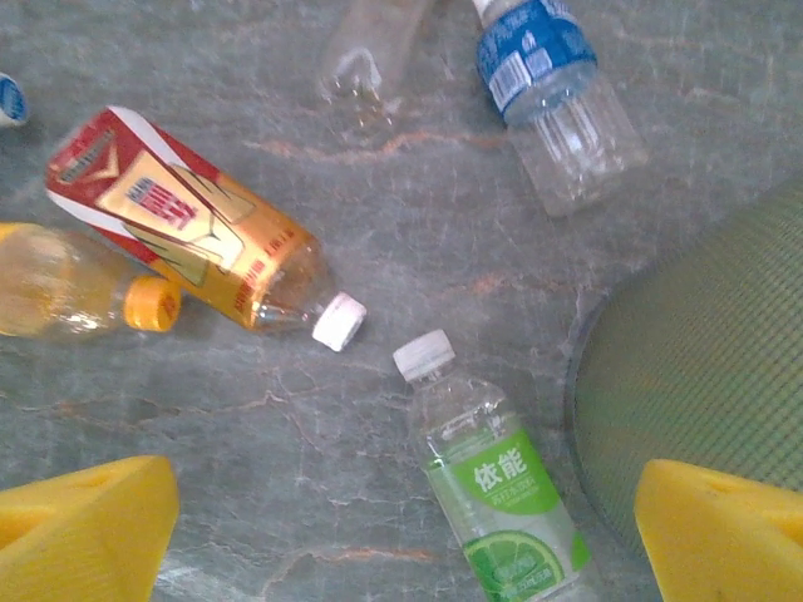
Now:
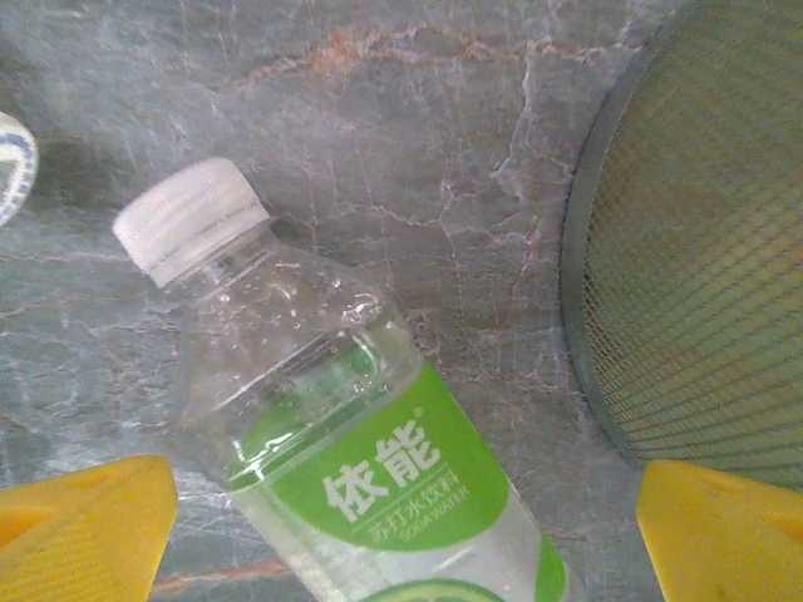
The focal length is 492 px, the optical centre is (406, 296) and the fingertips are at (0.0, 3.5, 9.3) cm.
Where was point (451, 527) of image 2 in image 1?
[529, 505]
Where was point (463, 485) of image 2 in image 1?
[536, 485]
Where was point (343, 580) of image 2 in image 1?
[477, 522]
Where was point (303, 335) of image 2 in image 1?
[472, 404]
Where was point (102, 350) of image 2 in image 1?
[356, 412]
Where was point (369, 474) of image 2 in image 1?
[494, 470]
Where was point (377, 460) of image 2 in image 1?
[498, 464]
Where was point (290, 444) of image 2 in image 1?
[462, 449]
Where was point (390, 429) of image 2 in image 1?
[505, 450]
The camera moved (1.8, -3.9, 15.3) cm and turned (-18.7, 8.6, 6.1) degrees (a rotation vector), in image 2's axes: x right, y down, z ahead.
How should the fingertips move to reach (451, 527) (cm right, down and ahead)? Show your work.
Match in image 1: (529, 505)
Lens distortion: small
Without the rotation = (529, 505) rotated by (18.7, -8.6, -6.1) degrees = (458, 321)
Disparity in y = 321 - 527 = -206 px
Pixels from centre = 321 - 296 = 25 px
Depth = (focal length * move down - pixels from centre * move ahead) / disparity = (492 * (-3.9) - 25 * 15.3) / (-206) = (-1918.8 - 382.5) / (-206) = -2301.3 / (-206) = 11.2 cm
Right of the camera = (x - centre x) * depth / focal length = (451 - 406) * 11.2 / 492 = 1.0 cm
Down from the camera = (y - centre y) * depth / focal length = (527 - 296) * 11.2 / 492 = 5.3 cm
From the fingertips = (right, down, depth) - fingertips = (1.0, 5.3, 11.2) - (0.0, 3.5, 9.3) = (1.0, 1.8, 1.9) cm
Between the fingers? no
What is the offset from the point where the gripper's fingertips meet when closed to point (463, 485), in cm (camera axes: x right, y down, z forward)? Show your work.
Match in image 1: (536, 485)
Lens distortion: small
Without the rotation = (536, 485) rotated by (18.7, -8.6, -6.1) degrees = (463, 304)
Disparity in y = 304 - 485 = -181 px
Pixels from centre = 304 - 296 = 8 px
Depth = (focal length * move down - pixels from centre * move ahead) / disparity = (492 * (-3.9) - 8 * 15.3) / (-181) = (-1918.8 - 122.4) / (-181) = -2041.2 / (-181) = 11.3 cm
Right of the camera = (x - centre x) * depth / focal length = (463 - 406) * 11.3 / 492 = 1.3 cm
Down from the camera = (y - centre y) * depth / focal length = (485 - 296) * 11.3 / 492 = 4.3 cm
From the fingertips = (right, down, depth) - fingertips = (1.3, 4.3, 11.3) - (0.0, 3.5, 9.3) = (1.3, 0.8, 2.0) cm
Between the fingers? maybe
